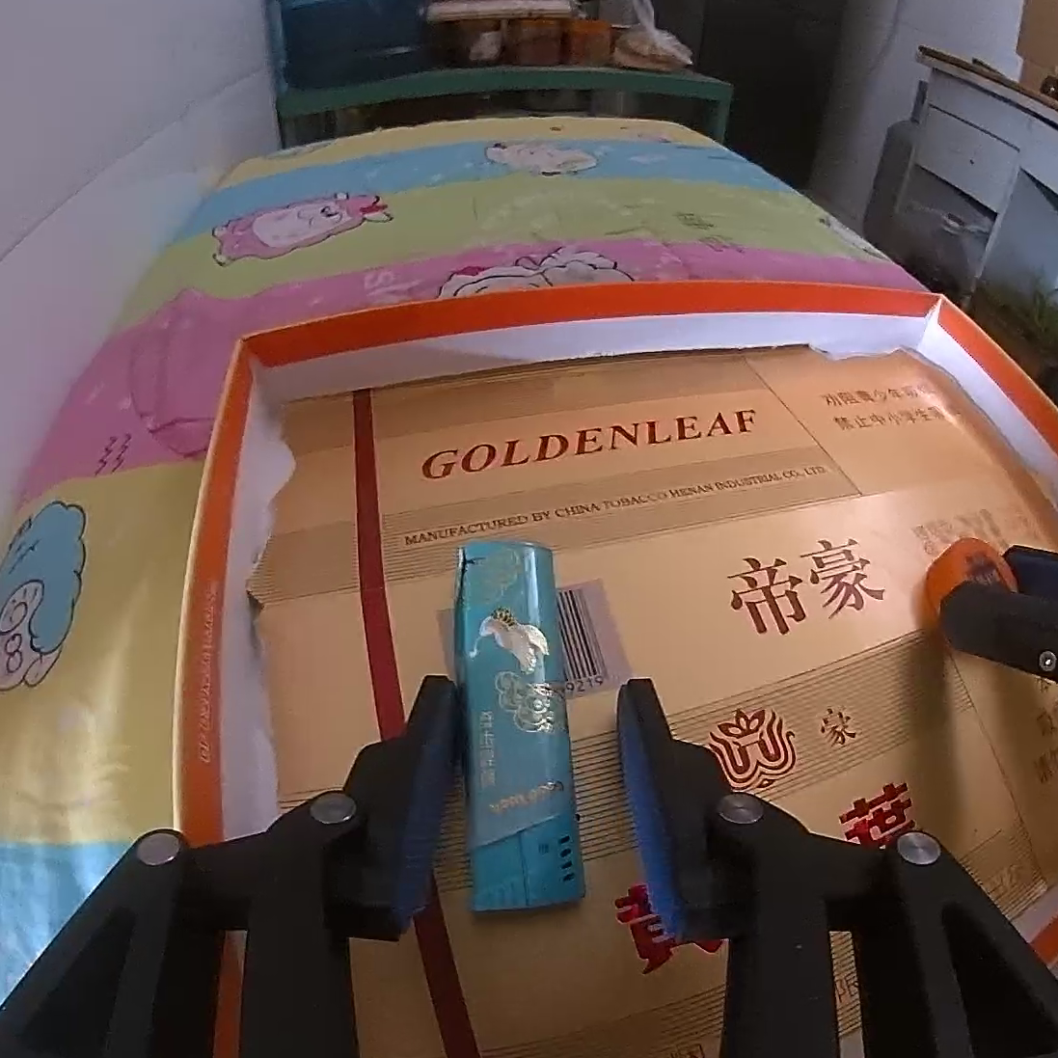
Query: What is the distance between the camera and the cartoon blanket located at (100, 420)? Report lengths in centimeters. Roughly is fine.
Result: 19 cm
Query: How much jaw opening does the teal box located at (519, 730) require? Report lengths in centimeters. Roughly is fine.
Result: 2 cm
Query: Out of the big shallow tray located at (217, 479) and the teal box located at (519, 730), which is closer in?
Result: The teal box
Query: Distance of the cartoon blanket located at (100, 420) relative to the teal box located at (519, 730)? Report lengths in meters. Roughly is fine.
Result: 0.21 m
